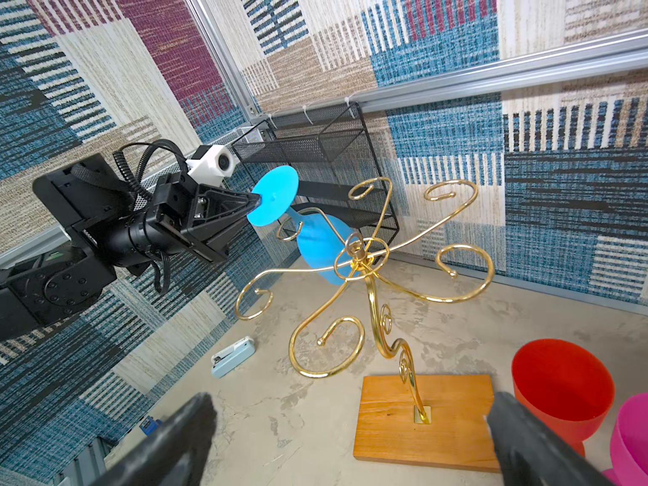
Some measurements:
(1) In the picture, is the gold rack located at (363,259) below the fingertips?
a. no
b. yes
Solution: a.
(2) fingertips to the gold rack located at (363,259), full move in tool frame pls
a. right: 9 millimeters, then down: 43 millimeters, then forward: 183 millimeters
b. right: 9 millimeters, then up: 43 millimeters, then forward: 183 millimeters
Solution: a.
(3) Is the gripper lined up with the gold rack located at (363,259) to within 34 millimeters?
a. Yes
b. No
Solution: b.
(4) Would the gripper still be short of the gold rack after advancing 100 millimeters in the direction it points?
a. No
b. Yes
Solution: b.
